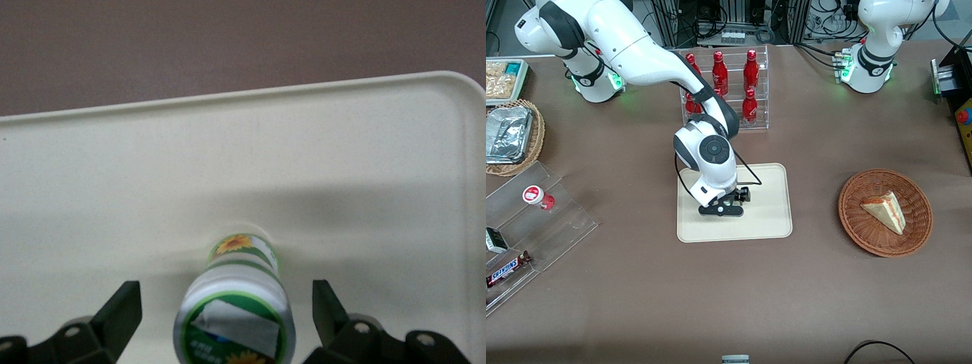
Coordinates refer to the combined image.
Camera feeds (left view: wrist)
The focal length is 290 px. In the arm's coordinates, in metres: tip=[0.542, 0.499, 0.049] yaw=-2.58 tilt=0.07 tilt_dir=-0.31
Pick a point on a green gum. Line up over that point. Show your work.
Green gum: pixel (236, 304)
Going straight down, the gripper lands at: (228, 283)
Error right in the picture ≈ 0.007 m
Error up in the picture ≈ 0.003 m
Picture right, in the arm's axes = (cos(yaw), sin(yaw)) = (cos(-2.58), sin(-2.58)) = (-0.846, -0.533)
Picture up, in the arm's axes = (-sin(yaw), cos(yaw)) = (0.533, -0.846)
Move = error right × picture right + error up × picture up = 0.007 × (-0.846, -0.533) + 0.003 × (0.533, -0.846) = (-0.004, -0.006) m
New position = tip + move = (0.542, 0.499) + (-0.004, -0.006) = (0.538, 0.493) m
Distance to move = √((-0.004)² + (-0.006)²) = 0.007 m
Lined up before moving (within 0.02 m)? 0.007 < 0.02, so yes
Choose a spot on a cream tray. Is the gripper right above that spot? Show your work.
Cream tray: pixel (365, 152)
Going straight down, the gripper lands at: (228, 283)
Error right in the picture ≈ 0.089 m
Error up in the picture ≈ 0.069 m
Picture right, in the arm's axes = (cos(yaw), sin(yaw)) = (cos(-2.58), sin(-2.58)) = (-0.846, -0.533)
Picture up, in the arm's axes = (-sin(yaw), cos(yaw)) = (0.533, -0.846)
Move = error right × picture right + error up × picture up = 0.089 × (-0.846, -0.533) + 0.069 × (0.533, -0.846) = (-0.039, -0.106) m
New position = tip + move = (0.542, 0.499) + (-0.039, -0.106) = (0.503, 0.393) m
Distance to move = √((-0.039)² + (-0.106)²) = 0.113 m
Lined up (within 0.02 m)? 0.113 ≥ 0.02, so no
